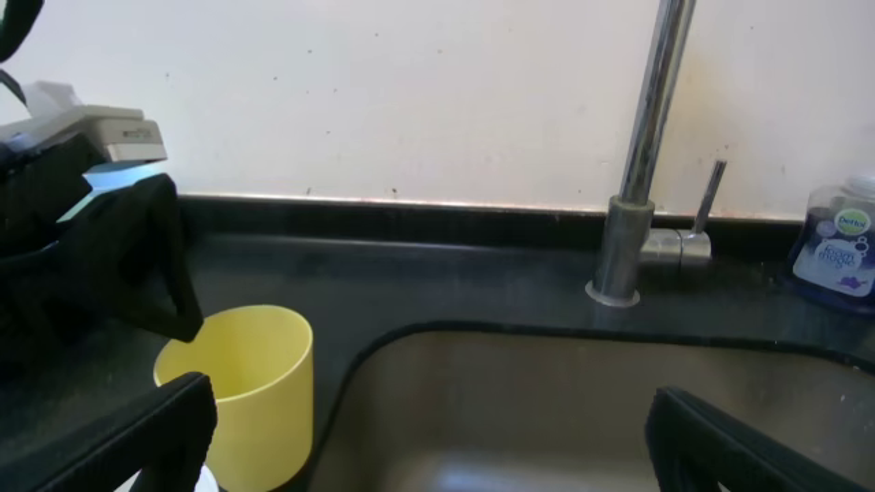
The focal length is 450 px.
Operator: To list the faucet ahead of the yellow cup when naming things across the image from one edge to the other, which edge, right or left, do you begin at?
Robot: right
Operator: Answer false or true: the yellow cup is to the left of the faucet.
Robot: true
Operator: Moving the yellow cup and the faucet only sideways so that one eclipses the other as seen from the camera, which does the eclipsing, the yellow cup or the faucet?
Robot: the yellow cup
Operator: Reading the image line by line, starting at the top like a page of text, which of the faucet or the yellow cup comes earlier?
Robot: the faucet
